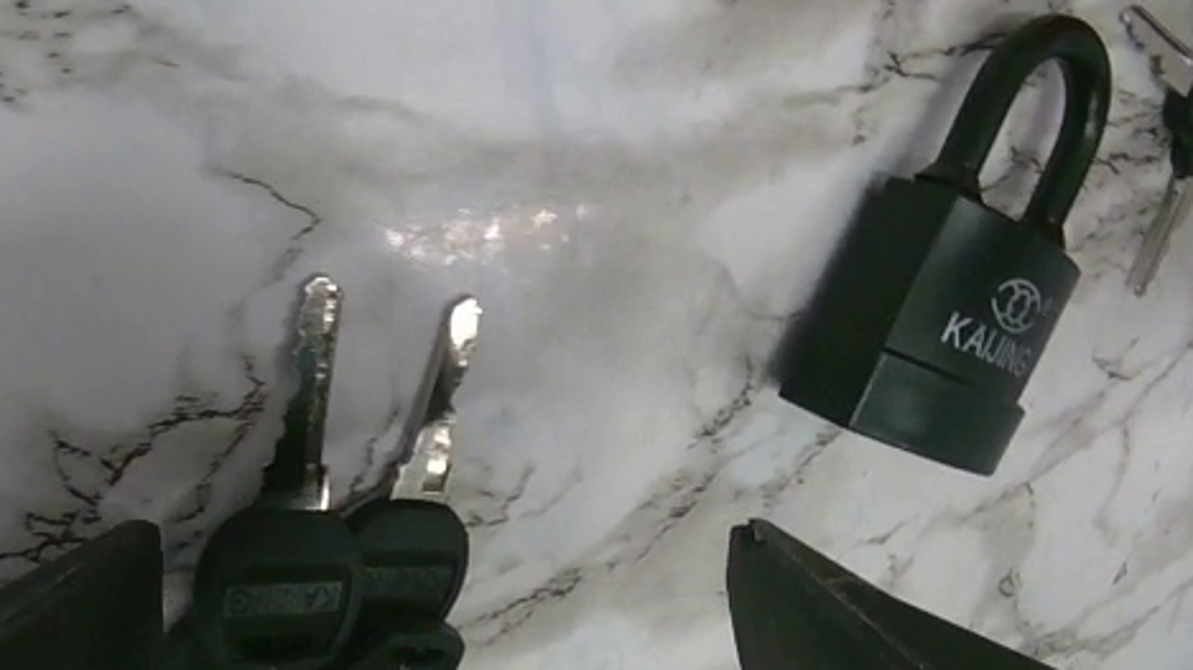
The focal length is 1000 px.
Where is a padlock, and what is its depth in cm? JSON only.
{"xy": [941, 299], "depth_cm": 18.4}
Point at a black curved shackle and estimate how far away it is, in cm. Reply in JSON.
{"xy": [1066, 39], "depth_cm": 18.7}
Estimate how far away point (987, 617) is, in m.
0.30
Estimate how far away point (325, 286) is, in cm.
14.8
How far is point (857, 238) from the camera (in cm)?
20.1
